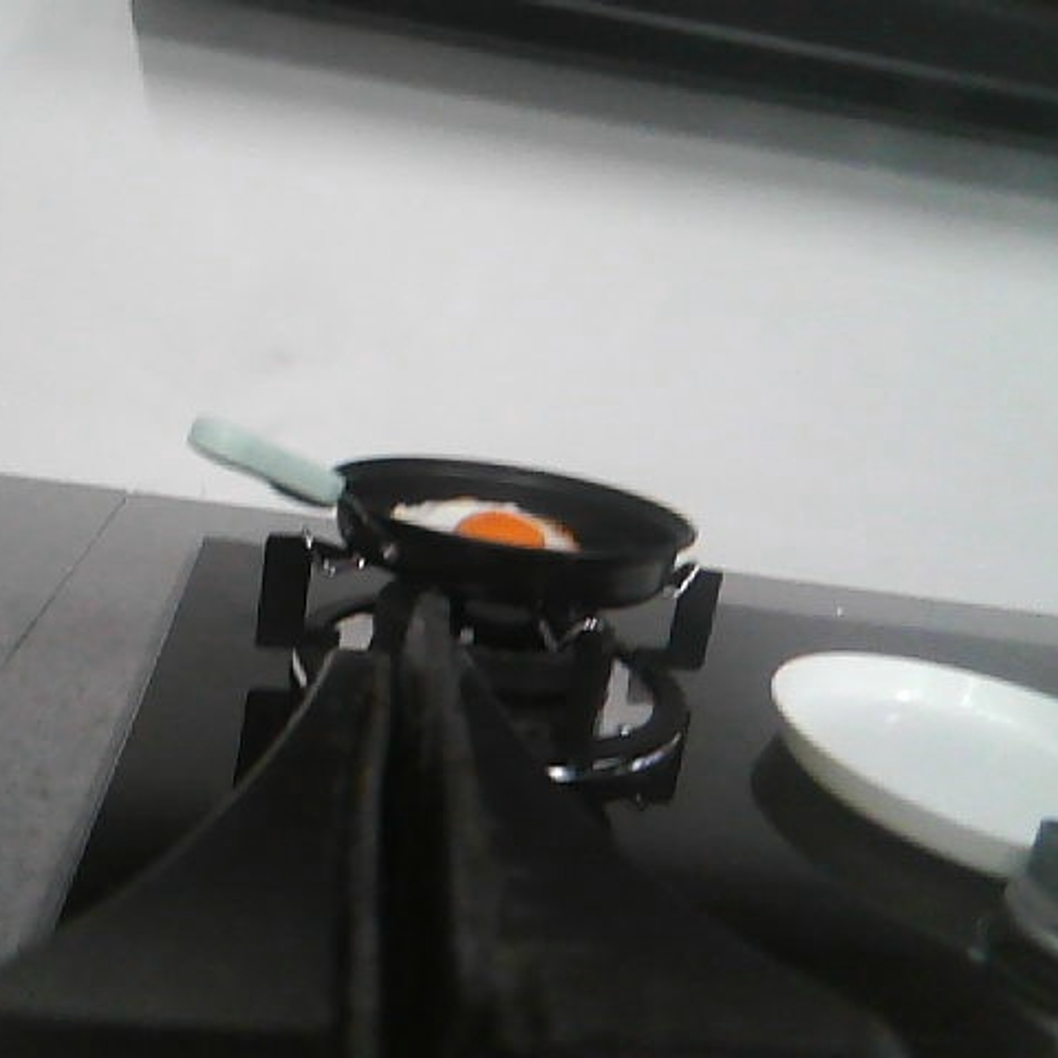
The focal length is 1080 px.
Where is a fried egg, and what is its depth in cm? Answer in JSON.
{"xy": [483, 519], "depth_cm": 47.5}
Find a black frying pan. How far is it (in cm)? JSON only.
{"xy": [620, 516], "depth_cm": 52.0}
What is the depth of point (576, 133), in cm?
70.2
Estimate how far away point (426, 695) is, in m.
0.116
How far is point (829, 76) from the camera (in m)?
0.677
